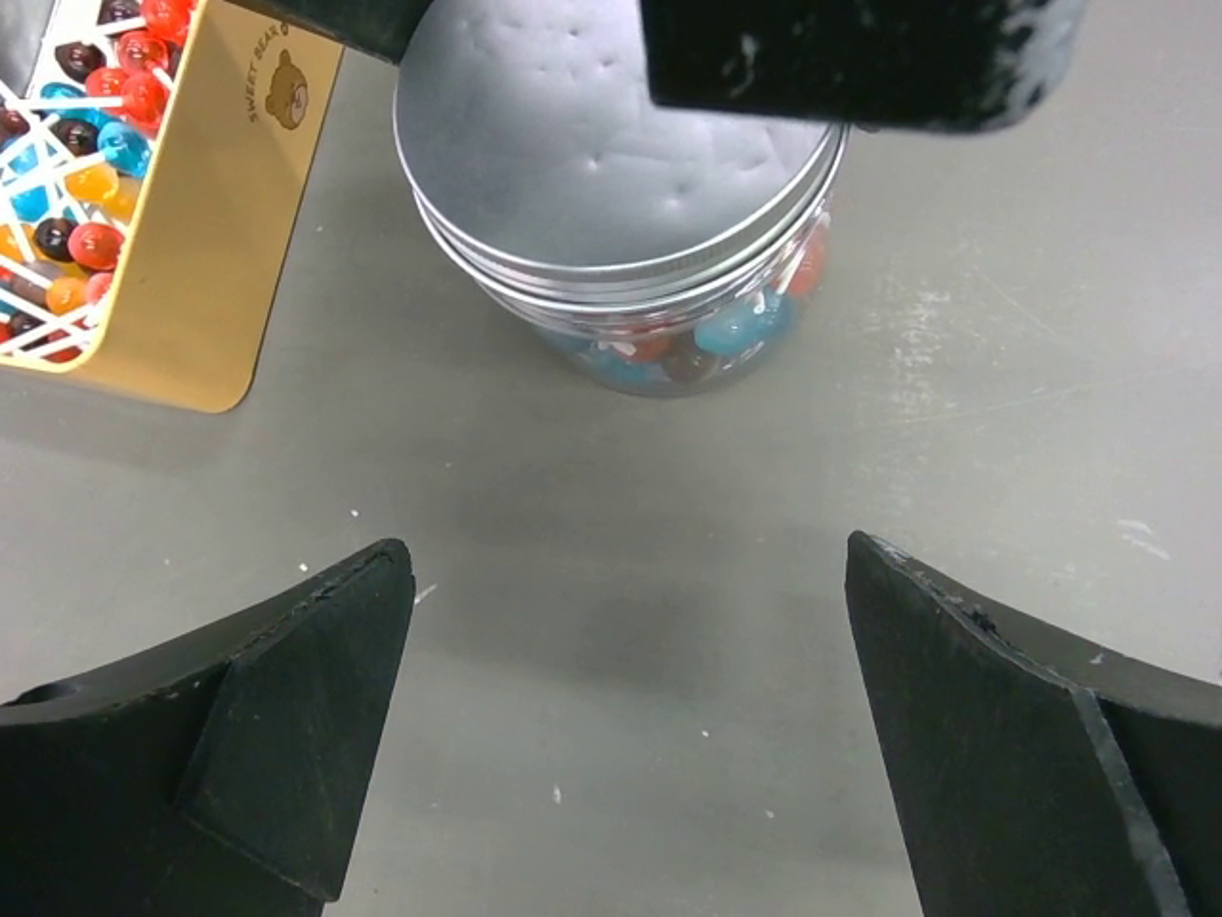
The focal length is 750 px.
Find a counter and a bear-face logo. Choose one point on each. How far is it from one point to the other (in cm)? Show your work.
Counter: at (631, 667), depth ≈ 18.4 cm
Bear-face logo: at (289, 86), depth ≈ 21.2 cm
Gap across the image ≈ 18.6 cm
Depth gap = 21.2 - 18.4 = 2.8 cm
Distance = sqrt(gap across the image^2 + depth gap^2) = sqrt(18.6^2 + 2.8^2) = 18.8 cm
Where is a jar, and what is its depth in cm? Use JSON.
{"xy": [650, 325], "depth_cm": 13.7}
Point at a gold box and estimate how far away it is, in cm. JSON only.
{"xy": [199, 249], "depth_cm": 19.3}
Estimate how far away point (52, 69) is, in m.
0.250
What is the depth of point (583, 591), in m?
0.189
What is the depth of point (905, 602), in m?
0.116
